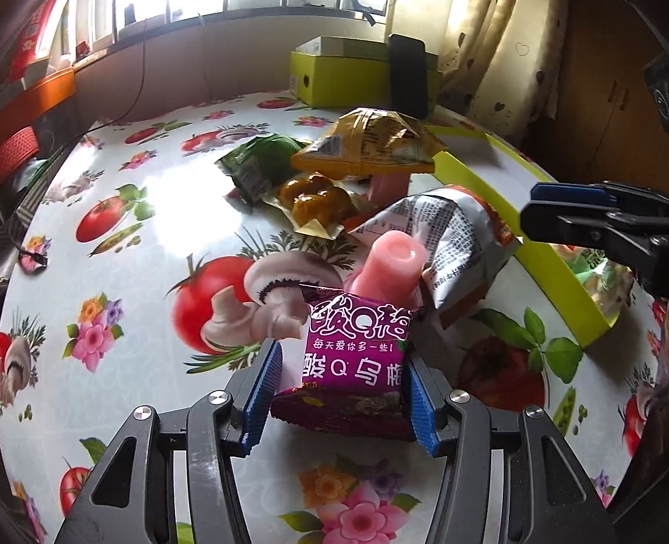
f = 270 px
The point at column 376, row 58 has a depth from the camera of 34.1 cm.
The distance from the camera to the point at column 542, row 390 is 11.7 cm.
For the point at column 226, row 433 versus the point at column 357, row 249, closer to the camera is the point at column 226, row 433.
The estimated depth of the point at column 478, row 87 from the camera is 64.0 cm.
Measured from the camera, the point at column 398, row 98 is 37.8 cm away.
